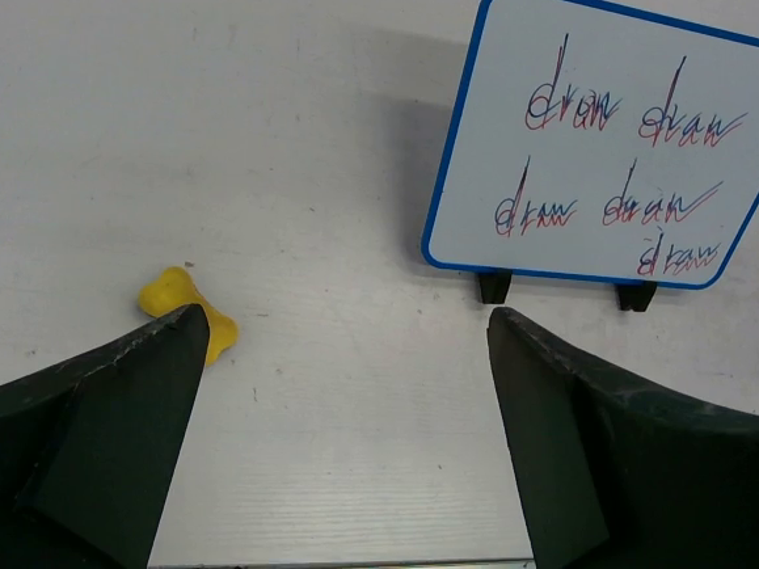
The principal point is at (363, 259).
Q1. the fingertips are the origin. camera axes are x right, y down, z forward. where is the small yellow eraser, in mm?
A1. (-129, 5, 215)

